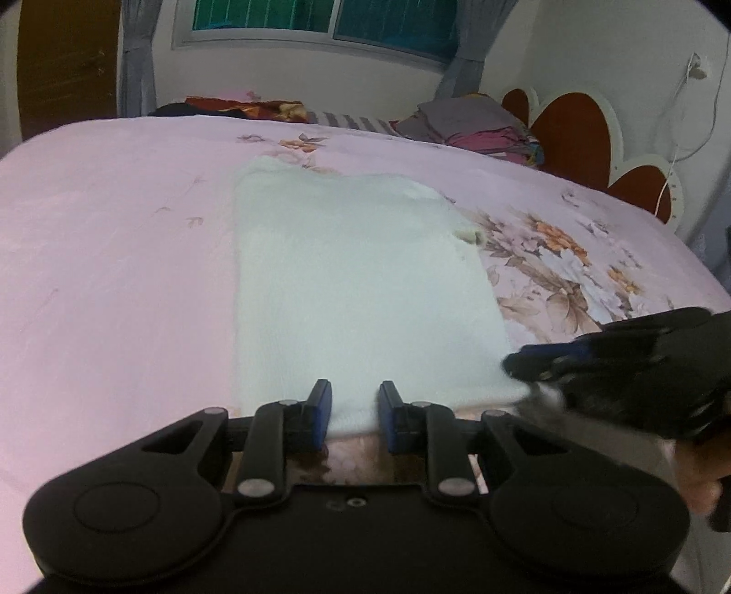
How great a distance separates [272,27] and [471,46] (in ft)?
3.644

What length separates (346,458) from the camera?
138 millimetres

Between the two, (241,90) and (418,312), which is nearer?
(418,312)

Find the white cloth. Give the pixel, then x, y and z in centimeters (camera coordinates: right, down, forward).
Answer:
[357,292], at (-0.1, -1.1, 20.1)

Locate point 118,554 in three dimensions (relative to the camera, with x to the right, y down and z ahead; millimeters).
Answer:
(-42, 43, 36)

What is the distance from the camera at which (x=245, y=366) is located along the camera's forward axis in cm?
16.3

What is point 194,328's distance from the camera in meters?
0.176

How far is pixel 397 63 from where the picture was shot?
1536 mm

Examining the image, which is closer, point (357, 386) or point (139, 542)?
point (139, 542)

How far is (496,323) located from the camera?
0.686 feet

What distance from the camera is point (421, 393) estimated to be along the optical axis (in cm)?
16.4

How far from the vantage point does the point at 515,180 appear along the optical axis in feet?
1.719

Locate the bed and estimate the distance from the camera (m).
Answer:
[114, 237], 0.212 m

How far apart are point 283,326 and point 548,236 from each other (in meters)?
0.367

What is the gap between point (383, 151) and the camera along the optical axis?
0.464 metres

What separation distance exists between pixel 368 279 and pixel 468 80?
6.651 ft

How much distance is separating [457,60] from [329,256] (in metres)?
1.995

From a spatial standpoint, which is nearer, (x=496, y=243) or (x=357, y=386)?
(x=357, y=386)

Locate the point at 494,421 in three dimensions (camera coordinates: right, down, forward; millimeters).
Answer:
(39, 32, 89)
